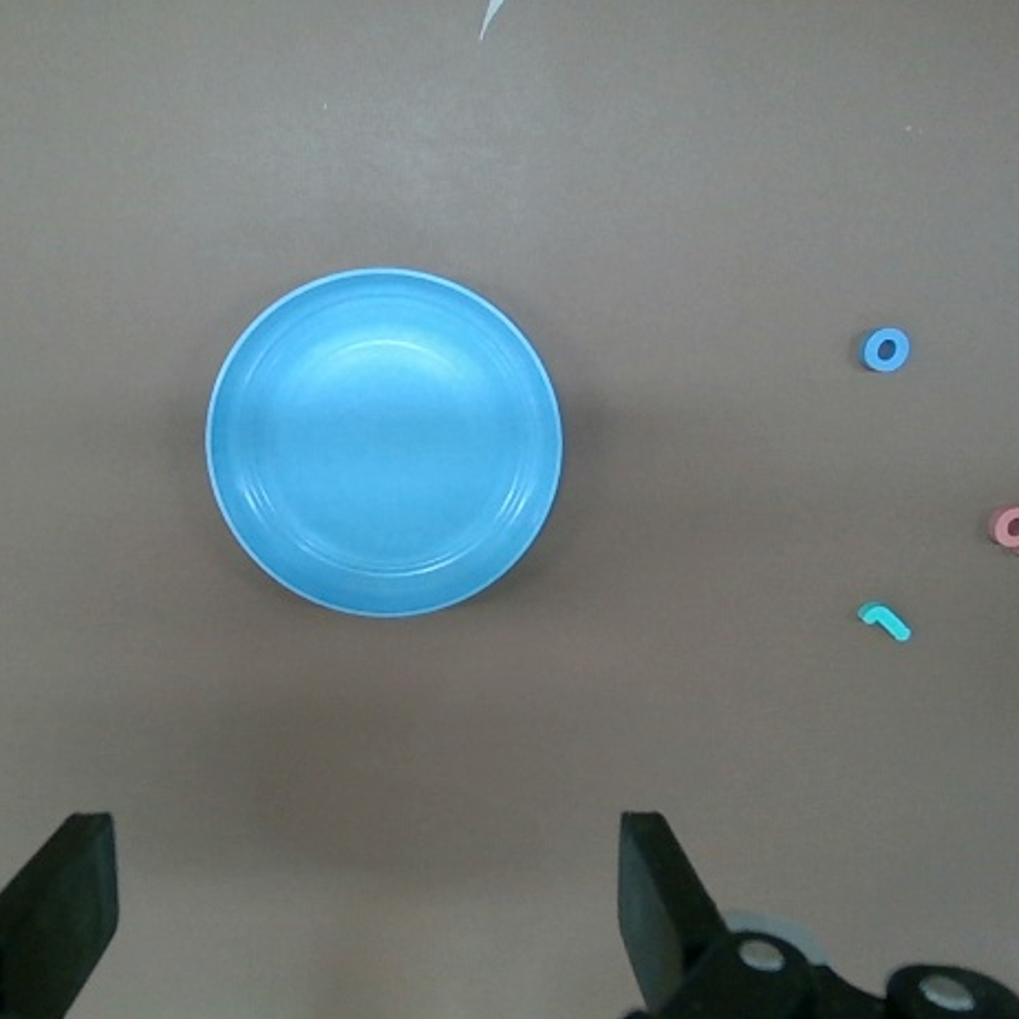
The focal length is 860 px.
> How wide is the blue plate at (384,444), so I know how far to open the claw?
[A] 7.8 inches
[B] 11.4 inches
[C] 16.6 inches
[A]
